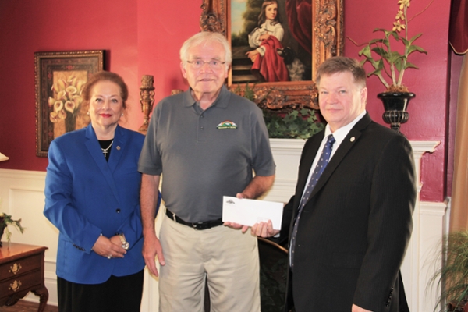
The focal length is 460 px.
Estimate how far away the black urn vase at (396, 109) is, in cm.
269.5
